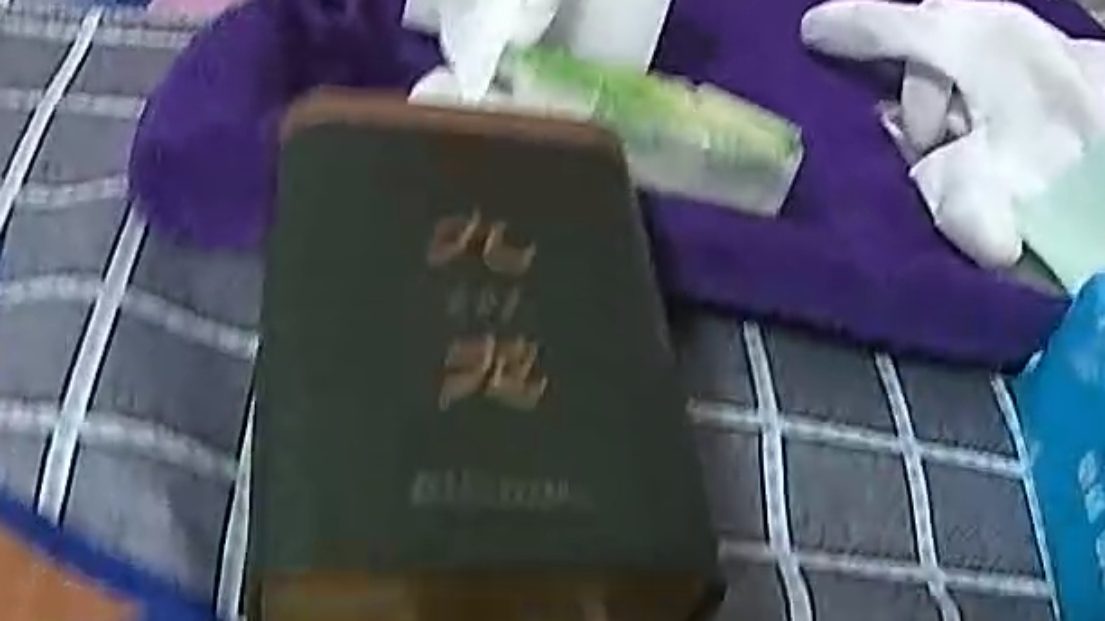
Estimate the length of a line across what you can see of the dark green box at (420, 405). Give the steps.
Actual size ≈ 7.8 cm
Edge pixels: (252, 399), (690, 415)
Size in the image = sqrt((690 - 252)^2 + (415 - 399)^2) = 438 px
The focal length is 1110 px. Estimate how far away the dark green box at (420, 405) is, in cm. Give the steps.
Distance from the camera = focal length * actual size / size in the image = 1110 * 7.8 / 438 = 19.8 cm
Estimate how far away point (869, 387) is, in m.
0.30
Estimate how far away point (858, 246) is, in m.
0.29
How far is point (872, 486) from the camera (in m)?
0.28
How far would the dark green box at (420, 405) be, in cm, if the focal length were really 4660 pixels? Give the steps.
Distance from the camera = focal length * actual size / size in the image = 4660 * 7.8 / 438 = 83.0 cm
